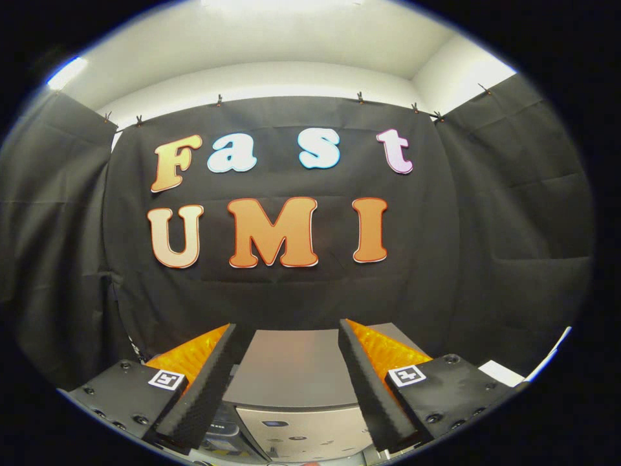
### So how far away from us is point (163, 134) in this picture in inches?
Approximately 36.6 inches.

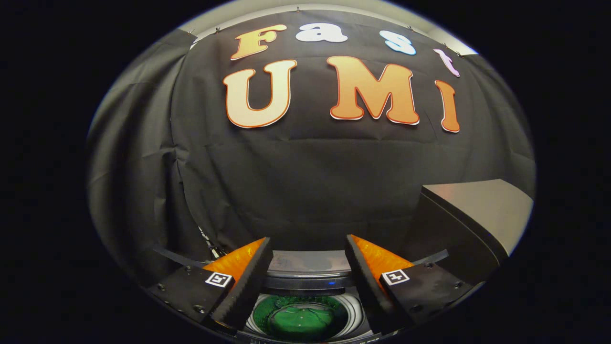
### So how far away from us is point (330, 122) in this picture in inches?
Approximately 21.1 inches.

